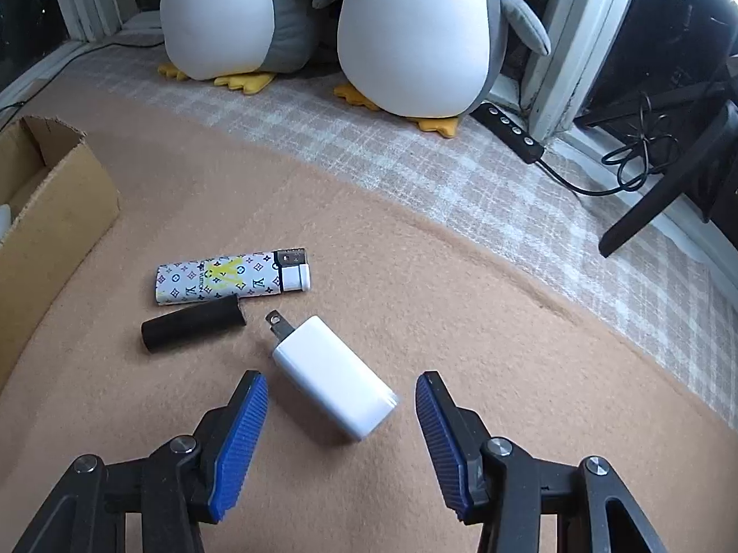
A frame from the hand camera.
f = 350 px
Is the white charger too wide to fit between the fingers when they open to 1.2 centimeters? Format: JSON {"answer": true}
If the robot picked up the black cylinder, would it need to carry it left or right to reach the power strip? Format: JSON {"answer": "right"}
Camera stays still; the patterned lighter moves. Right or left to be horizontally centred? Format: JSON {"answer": "right"}
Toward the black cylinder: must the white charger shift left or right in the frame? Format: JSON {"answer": "left"}
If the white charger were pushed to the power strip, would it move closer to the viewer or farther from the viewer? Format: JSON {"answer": "farther"}
